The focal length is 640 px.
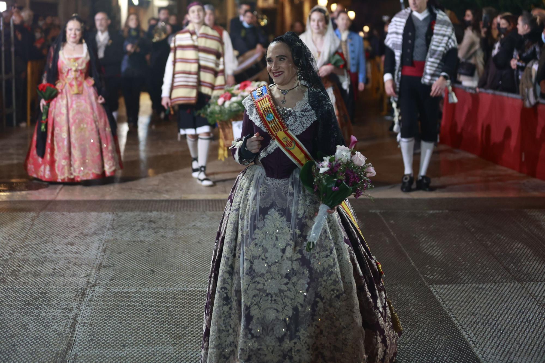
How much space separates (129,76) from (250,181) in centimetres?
746

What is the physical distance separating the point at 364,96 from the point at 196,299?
11358mm

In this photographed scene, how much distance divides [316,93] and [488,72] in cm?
577

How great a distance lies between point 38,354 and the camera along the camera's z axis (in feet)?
10.5

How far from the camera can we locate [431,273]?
168 inches

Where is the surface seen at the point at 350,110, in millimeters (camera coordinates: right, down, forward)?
(1128, -1039, 9266)

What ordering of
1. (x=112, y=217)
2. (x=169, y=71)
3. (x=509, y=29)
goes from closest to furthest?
(x=112, y=217) → (x=169, y=71) → (x=509, y=29)

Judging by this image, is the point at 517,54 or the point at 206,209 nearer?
the point at 206,209

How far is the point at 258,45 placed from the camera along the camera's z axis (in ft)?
31.9

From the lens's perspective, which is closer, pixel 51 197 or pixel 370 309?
pixel 370 309

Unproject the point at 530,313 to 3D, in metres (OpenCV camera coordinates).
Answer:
(1.51, 0.77, 3.71)

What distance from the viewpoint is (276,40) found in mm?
2869

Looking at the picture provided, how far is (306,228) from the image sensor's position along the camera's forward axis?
2801mm

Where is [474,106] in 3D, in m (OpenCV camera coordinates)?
(2.49, -0.92, 7.88)

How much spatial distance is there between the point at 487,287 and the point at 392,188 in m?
2.40

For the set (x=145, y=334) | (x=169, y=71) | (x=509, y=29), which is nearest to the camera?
(x=145, y=334)

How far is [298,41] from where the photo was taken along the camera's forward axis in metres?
2.88

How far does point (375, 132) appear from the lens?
9516 mm

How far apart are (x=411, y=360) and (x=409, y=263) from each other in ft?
4.32

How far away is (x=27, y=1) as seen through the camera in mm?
12414

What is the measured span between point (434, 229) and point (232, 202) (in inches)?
104

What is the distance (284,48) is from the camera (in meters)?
2.85

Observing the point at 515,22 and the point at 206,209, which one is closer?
the point at 206,209
